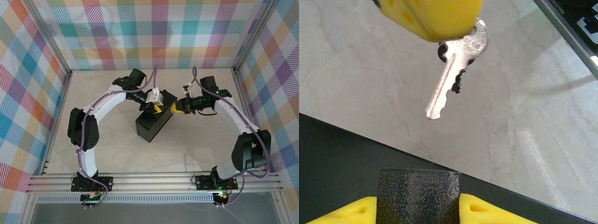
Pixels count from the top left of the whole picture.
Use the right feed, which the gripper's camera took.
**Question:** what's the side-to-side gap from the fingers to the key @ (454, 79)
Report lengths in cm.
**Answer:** 1.2cm to the right

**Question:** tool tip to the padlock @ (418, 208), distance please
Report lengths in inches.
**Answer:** 0.4in

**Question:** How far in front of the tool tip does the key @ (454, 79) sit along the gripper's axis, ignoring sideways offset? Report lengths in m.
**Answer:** 0.008m

